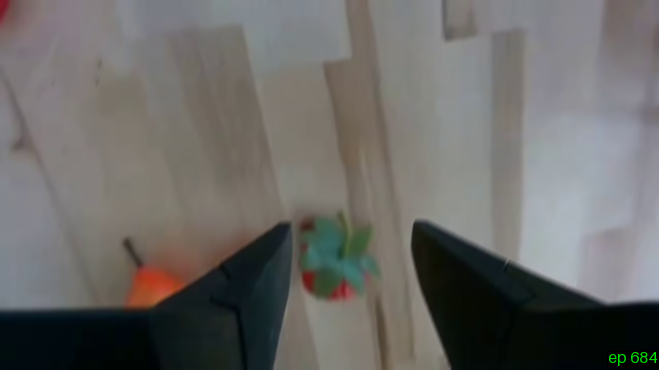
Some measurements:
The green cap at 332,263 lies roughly 5 cm from the fingertips.
